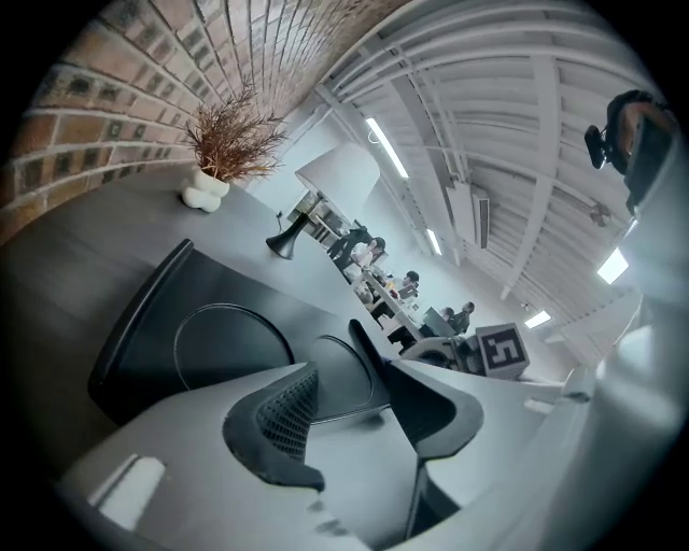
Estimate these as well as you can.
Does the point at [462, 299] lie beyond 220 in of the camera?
no
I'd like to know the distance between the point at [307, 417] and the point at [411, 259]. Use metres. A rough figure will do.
approximately 4.87 m
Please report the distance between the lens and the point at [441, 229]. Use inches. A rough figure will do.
approximately 140 in
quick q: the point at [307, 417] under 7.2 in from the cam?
yes
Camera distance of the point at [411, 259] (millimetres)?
approximately 4546 mm
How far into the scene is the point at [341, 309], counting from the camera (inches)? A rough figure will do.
approximately 19 in
